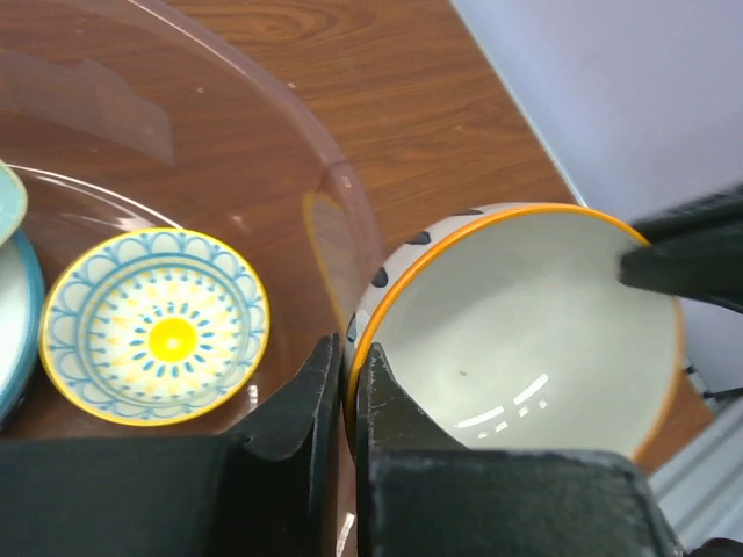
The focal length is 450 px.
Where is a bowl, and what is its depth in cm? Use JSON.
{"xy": [156, 322], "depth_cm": 30.5}
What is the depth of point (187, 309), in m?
0.314
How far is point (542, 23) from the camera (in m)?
0.557
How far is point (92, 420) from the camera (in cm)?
28.3
